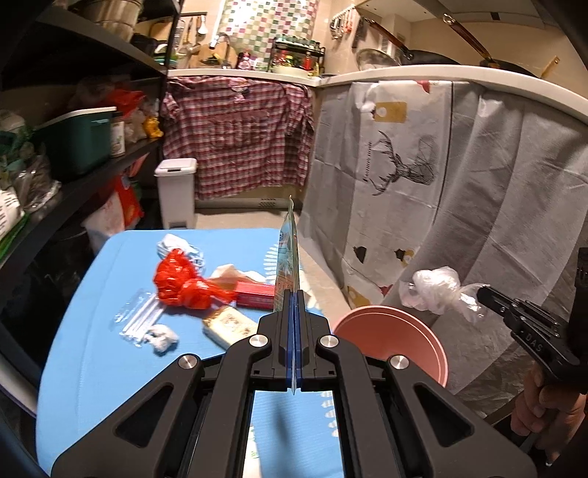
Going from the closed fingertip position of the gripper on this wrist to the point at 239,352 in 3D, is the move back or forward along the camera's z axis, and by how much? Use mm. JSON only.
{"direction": "back", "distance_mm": 60}

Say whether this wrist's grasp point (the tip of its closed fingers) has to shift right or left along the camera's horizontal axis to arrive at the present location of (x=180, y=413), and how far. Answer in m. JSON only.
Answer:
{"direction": "left", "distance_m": 0.031}

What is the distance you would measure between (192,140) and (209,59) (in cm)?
66.4

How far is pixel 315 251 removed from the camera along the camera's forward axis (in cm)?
107.3

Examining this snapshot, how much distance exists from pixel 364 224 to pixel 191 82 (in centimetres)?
103.3

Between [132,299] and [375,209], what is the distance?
2.087 feet

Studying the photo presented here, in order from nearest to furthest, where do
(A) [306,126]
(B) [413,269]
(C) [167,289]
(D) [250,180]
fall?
1. (C) [167,289]
2. (B) [413,269]
3. (A) [306,126]
4. (D) [250,180]

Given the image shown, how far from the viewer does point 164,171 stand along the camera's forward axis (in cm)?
83.7

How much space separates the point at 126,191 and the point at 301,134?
2.970ft

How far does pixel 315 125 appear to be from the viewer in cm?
110.0

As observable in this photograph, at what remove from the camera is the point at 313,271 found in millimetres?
967

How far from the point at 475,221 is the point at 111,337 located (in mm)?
663

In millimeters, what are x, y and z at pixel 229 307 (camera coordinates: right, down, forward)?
(-95, 98, 310)

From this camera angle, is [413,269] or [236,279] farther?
[413,269]

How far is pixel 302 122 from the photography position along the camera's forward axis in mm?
1102

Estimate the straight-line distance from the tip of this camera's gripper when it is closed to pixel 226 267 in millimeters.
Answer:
251

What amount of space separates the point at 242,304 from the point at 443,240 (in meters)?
0.404

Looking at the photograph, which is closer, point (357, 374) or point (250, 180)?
point (357, 374)

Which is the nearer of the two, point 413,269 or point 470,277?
point 470,277

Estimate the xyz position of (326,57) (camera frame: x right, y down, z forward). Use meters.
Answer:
(0.244, -1.370, 1.280)

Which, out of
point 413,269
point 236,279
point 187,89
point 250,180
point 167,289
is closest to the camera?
point 167,289

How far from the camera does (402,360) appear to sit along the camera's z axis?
2.52 inches

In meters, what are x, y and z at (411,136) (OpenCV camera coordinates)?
(0.288, -0.253, 0.462)

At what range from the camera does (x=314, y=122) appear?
1.108 meters

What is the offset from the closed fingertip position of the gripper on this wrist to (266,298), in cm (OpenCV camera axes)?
(-4.2, 5.6, 21.2)

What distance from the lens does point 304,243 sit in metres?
1.135

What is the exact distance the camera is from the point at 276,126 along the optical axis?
1098 millimetres
